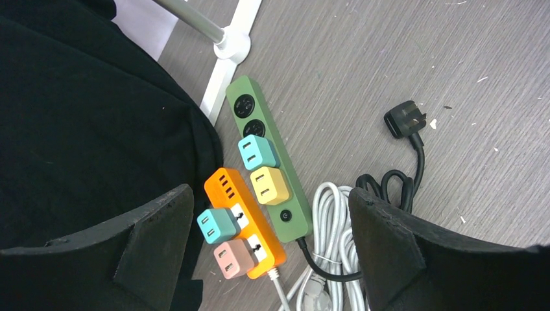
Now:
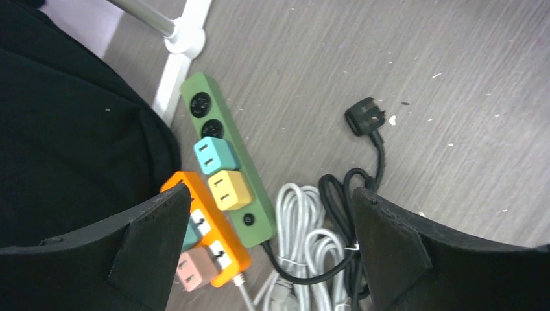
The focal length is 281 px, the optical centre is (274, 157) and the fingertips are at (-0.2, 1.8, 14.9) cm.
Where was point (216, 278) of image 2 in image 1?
[252, 270]
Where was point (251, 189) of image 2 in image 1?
[289, 186]
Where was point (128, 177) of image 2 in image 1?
[177, 170]
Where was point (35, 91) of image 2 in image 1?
[107, 89]
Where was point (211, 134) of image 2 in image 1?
[253, 133]
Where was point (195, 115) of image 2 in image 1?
[239, 116]
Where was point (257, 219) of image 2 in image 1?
[293, 215]
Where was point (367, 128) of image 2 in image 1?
[407, 131]
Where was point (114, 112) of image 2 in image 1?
[168, 110]
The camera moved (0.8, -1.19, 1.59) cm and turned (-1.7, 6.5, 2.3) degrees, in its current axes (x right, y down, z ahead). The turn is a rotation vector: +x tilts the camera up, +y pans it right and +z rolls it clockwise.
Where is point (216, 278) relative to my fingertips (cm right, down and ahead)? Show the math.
Same point in image 1: (252, 270)
Lens distortion: small
Corrected for the turn = (252, 270) rotated by (1.7, -6.5, -2.3) degrees = (224, 263)
Disparity in y = 263 - 278 = -15 px
Pixels from centre = 263 - 157 = 106 px
Depth = (focal length * move down - pixels from centre * move ahead) / disparity = (281 * (-1.19) - 106 * 1.59) / (-15) = (-334.39 - 168.54) / (-15) = -502.93 / (-15) = 33.5 cm
Right of the camera = (x - centre x) * depth / focal length = (216 - 274) * 33.5 / 281 = -6.9 cm
Down from the camera = (y - centre y) * depth / focal length = (278 - 157) * 33.5 / 281 = 14.4 cm
From the fingertips = (right, down, depth) - fingertips = (-6.9, 14.4, 33.5) - (-0.2, 1.8, 14.9) = (-6.7, 12.6, 18.6) cm
Between the fingers? no
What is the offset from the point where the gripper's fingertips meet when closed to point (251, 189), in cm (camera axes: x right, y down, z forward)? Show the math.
Same point in image 1: (289, 186)
Lens distortion: small
Corrected for the turn = (289, 186) rotated by (1.7, -6.5, -2.3) degrees = (258, 178)
Disparity in y = 178 - 189 = -11 px
Pixels from centre = 178 - 157 = 21 px
Depth = (focal length * move down - pixels from centre * move ahead) / disparity = (281 * (-1.19) - 21 * 1.59) / (-11) = (-334.39 - 33.39) / (-11) = -367.78 / (-11) = 33.4 cm
Right of the camera = (x - centre x) * depth / focal length = (251 - 274) * 33.4 / 281 = -2.7 cm
Down from the camera = (y - centre y) * depth / focal length = (189 - 157) * 33.4 / 281 = 3.8 cm
From the fingertips = (right, down, depth) - fingertips = (-2.7, 3.8, 33.4) - (-0.2, 1.8, 14.9) = (-2.5, 2.0, 18.5) cm
Between the fingers? no
